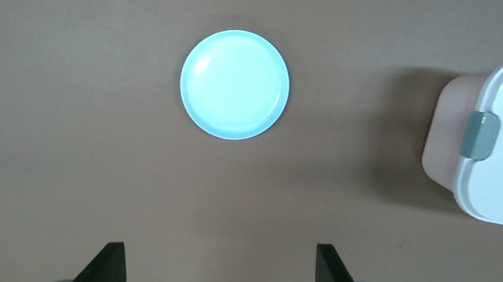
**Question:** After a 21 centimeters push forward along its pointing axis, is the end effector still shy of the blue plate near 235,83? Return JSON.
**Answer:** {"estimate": true}

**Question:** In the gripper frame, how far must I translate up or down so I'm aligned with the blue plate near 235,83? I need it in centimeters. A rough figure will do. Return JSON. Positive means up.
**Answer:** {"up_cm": 12}

